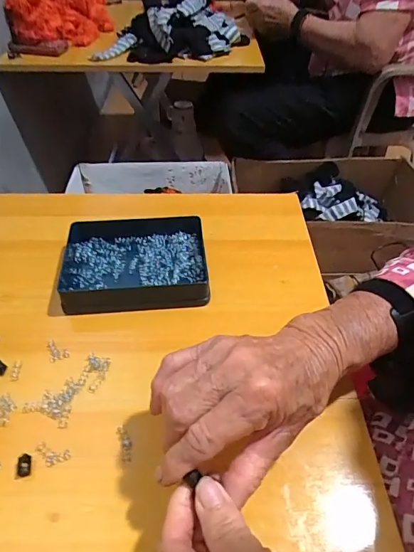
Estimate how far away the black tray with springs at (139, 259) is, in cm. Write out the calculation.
Edges: (56, 277), (208, 269)
Real size ≈ 16.0 cm
Size in the image = √((208 - 56)² + (277 - 269)²) = 152 px
Focal length ≈ 400 px
Distance from the camera = focal length · real size / size in the image = 400 · 16.0 / 152 = 42.1 cm
